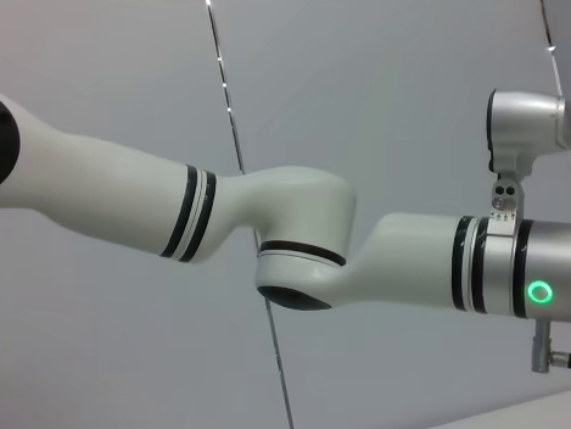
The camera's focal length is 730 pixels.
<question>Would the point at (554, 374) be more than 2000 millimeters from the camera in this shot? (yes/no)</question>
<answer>no</answer>
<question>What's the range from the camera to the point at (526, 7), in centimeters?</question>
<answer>86.5</answer>
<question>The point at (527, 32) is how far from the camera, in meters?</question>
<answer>0.864</answer>
